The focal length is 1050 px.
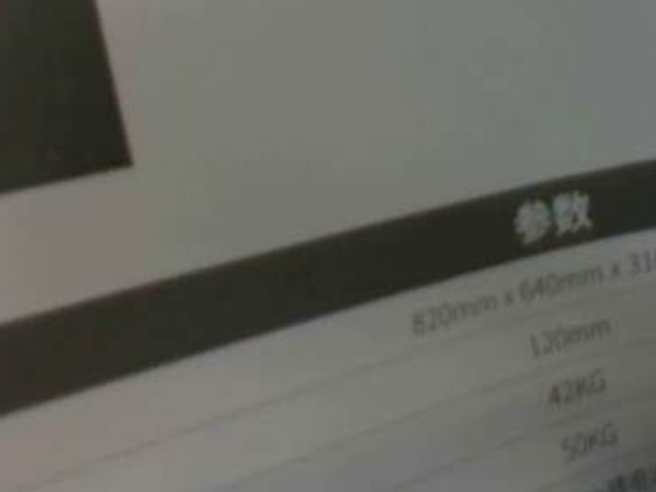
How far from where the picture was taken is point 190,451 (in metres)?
0.104

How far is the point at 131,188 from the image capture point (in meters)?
0.101

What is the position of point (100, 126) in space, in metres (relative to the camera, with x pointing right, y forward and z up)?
(-0.022, 0.100, 0.011)

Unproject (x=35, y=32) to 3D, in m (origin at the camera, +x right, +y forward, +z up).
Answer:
(-0.027, 0.099, 0.020)

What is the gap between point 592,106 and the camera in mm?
114

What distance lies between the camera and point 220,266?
0.104 metres

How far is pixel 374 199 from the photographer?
0.108 meters

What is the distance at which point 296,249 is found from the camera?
4.17 inches

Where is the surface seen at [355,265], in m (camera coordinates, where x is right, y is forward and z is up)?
(0.003, 0.108, -0.002)

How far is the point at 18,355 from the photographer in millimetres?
99

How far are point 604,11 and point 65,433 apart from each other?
0.234 ft

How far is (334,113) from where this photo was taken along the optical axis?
0.106 m

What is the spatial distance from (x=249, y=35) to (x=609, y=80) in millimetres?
41

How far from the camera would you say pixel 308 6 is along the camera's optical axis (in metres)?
0.105

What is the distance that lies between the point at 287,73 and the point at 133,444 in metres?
0.039

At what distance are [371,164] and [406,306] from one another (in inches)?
0.60

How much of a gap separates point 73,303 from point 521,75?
52 mm

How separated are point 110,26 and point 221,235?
0.023m
